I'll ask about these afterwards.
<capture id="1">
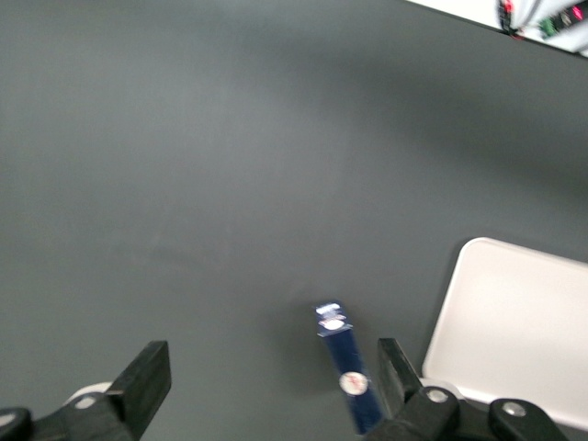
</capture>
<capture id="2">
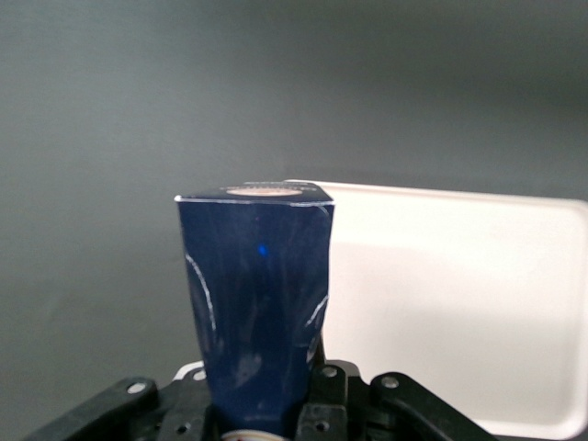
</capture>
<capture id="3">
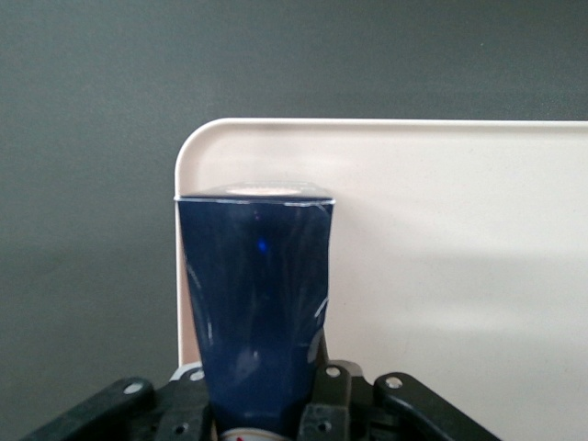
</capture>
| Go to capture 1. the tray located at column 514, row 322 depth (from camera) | 23 in |
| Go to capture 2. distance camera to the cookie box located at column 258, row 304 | 4 in |
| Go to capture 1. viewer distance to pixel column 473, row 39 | 21 in |
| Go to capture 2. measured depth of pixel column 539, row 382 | 15 in |
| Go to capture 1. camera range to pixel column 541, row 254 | 22 in |
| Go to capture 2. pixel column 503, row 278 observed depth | 15 in |
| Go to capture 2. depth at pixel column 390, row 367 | 15 in |
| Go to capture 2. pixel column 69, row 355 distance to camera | 15 in |
